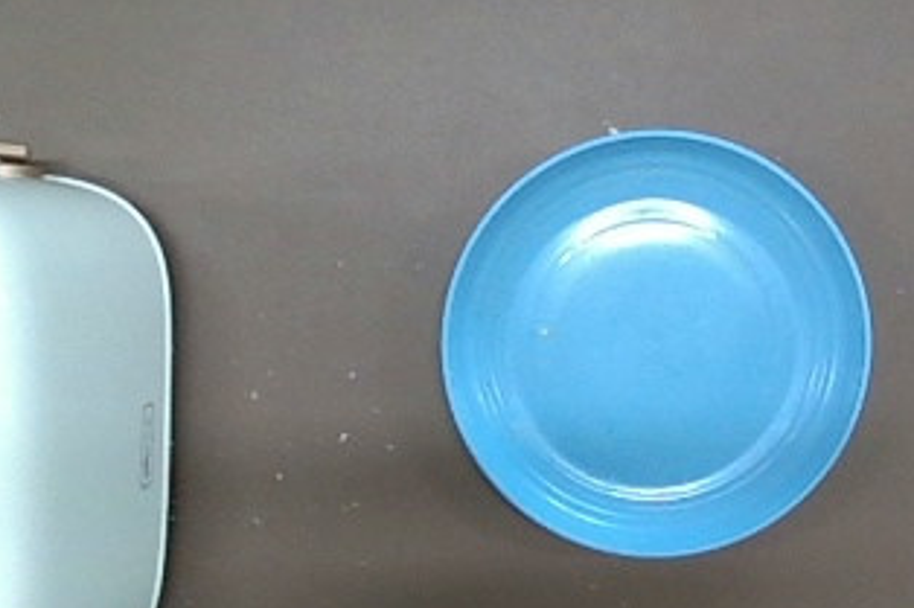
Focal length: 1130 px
[request] Relative to the blue plate at [659, 333], where is the toaster at [4, 274] along the camera's left/right, up/down and forward/back axes? [cm] Positive means right and down and forward.
[reply] [-23.3, -2.0, -15.9]
[request] For grasp planning: is the width of the blue plate at [659, 333] more than 9 cm? True or false?
[reply] true
